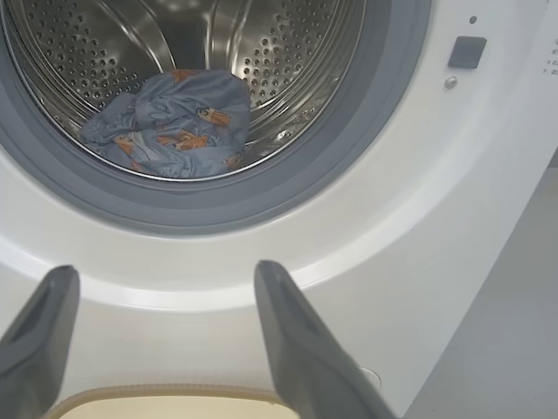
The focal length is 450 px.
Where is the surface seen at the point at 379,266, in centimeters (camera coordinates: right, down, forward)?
(8.4, 4.9, 41.3)

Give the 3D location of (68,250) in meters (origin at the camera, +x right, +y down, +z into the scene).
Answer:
(-0.178, 0.036, 0.355)

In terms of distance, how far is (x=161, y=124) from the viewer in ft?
1.706

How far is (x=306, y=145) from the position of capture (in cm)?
37.2

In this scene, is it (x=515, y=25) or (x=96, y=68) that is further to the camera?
(x=96, y=68)

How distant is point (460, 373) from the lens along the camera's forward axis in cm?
68.1

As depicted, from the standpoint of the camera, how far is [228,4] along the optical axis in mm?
565

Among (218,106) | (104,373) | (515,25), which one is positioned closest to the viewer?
(515,25)

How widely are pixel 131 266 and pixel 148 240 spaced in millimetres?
32

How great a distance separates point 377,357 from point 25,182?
381 millimetres

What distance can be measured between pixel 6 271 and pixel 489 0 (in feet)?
1.336

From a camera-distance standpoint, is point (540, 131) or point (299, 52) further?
point (299, 52)

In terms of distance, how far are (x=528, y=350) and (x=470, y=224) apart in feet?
1.459

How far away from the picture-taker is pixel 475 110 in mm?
356

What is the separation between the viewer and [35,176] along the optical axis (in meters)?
0.310

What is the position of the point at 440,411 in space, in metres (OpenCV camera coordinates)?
(0.200, 0.256, 0.622)

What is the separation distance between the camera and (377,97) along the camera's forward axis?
338 millimetres

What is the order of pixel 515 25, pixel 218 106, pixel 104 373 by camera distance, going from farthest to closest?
pixel 218 106 → pixel 104 373 → pixel 515 25

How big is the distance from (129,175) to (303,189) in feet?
0.487

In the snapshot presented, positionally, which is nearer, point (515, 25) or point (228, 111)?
point (515, 25)

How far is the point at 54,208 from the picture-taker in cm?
33.0

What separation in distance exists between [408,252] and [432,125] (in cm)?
11.1

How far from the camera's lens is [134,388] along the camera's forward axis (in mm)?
413
